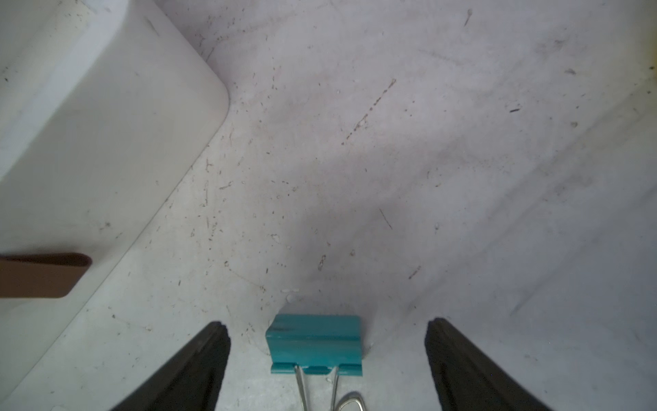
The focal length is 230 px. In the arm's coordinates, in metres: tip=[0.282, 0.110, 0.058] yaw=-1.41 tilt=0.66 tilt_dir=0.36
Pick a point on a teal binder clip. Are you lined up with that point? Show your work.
Teal binder clip: at (314, 338)
Where the gripper would land if lowered straight down: (337, 305)
Offset right in the image ≈ -0.011 m
Offset up in the image ≈ -0.011 m
Image right, in the arm's axes = (cos(yaw), sin(yaw)) = (cos(-1.41), sin(-1.41)) = (0.160, -0.987)
Image up, in the arm's axes = (-sin(yaw), cos(yaw)) = (0.987, 0.160)
Move = offset right × image right + offset up × image up = -0.011 × (0.160, -0.987) + (-0.011) × (0.987, 0.160) = (-0.013, 0.009) m
New position = tip + move = (0.282, 0.110) + (-0.013, 0.009) = (0.269, 0.119) m
Distance to move = √((-0.013)² + 0.009²) = 0.016 m
Lined up (within 0.02 m)? 0.016 < 0.02, so yes
